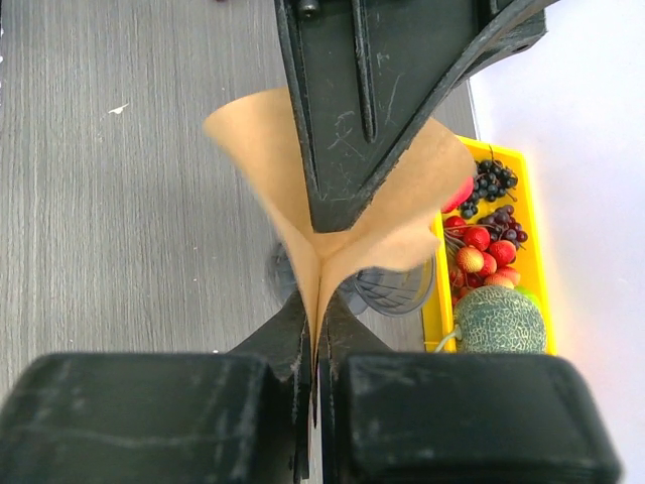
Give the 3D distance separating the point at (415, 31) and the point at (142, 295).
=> About 36.7 cm.
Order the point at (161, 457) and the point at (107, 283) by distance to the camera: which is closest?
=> The point at (161, 457).
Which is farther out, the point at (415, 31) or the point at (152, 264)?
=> The point at (152, 264).
